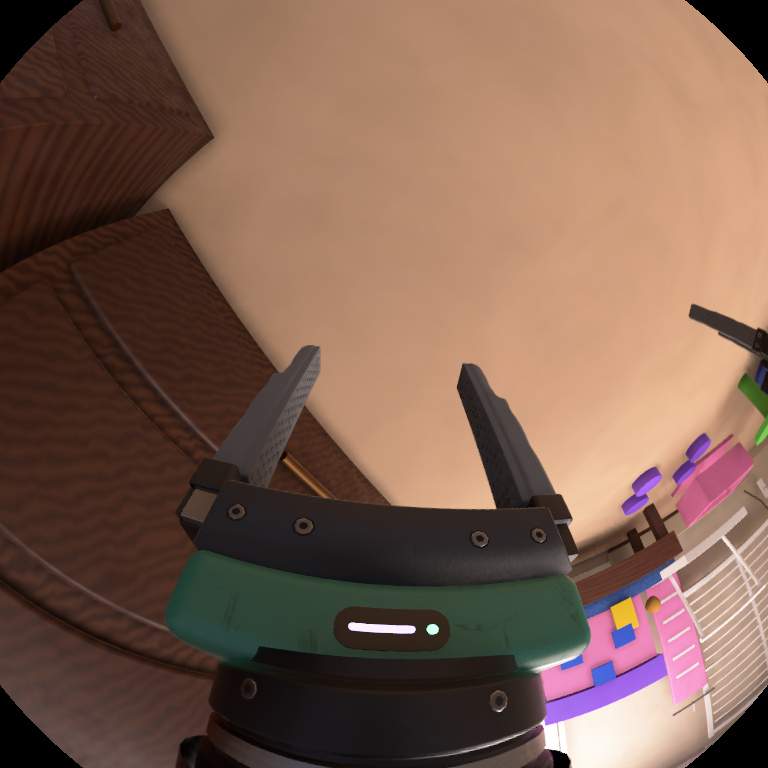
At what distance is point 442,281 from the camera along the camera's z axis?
51.6 centimetres

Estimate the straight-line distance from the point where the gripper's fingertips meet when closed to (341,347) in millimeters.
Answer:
442

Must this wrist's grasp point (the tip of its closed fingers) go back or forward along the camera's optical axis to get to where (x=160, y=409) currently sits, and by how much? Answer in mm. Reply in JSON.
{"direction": "forward", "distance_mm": 138}

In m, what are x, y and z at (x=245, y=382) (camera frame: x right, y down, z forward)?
(-0.245, -0.003, 0.482)

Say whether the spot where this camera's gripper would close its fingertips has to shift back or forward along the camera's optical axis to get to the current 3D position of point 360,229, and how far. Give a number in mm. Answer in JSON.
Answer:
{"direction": "forward", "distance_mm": 287}

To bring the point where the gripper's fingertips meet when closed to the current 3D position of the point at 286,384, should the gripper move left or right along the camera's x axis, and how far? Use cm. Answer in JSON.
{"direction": "left", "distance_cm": 4.5}

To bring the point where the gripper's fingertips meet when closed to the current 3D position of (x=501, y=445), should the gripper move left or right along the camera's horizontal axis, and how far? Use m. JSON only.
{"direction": "right", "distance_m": 0.039}

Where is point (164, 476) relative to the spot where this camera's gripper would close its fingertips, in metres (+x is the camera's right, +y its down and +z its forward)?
(-0.261, 0.118, 0.098)

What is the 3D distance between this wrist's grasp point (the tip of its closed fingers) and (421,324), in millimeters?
421

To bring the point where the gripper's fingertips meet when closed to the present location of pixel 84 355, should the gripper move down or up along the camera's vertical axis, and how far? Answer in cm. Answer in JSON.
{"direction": "up", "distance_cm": 2.2}

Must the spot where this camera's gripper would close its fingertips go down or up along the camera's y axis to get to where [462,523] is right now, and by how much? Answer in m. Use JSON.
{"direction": "down", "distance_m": 0.040}

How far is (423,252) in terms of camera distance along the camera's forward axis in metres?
0.482

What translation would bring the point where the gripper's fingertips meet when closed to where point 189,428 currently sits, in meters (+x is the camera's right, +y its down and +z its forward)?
(-0.272, 0.071, 0.173)

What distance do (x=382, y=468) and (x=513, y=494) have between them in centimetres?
78.7

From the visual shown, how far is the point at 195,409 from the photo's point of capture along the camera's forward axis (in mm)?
353

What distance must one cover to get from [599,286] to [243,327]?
0.775 m

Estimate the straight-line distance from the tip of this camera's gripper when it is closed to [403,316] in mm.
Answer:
410

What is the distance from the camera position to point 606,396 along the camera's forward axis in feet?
2.312

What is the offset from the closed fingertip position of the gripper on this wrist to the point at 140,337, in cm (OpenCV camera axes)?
(-32.1, -5.1, 12.0)

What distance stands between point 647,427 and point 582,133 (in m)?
1.047
